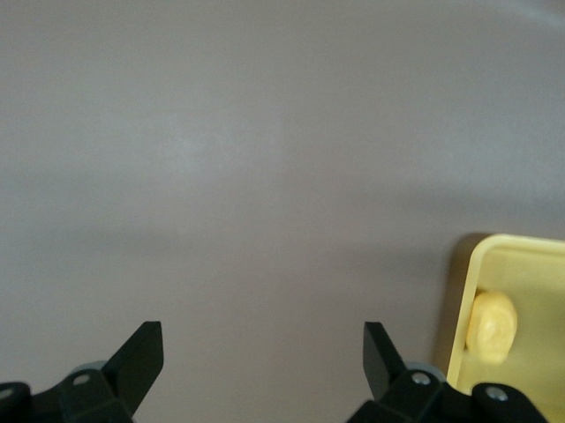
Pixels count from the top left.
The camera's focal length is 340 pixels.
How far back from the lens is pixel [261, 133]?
46.5 cm

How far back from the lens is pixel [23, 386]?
10.1 cm

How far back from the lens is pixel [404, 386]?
10.2 cm

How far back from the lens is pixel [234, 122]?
46.7 cm

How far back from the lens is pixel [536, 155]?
43.0 cm

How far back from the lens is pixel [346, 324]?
48.5 cm

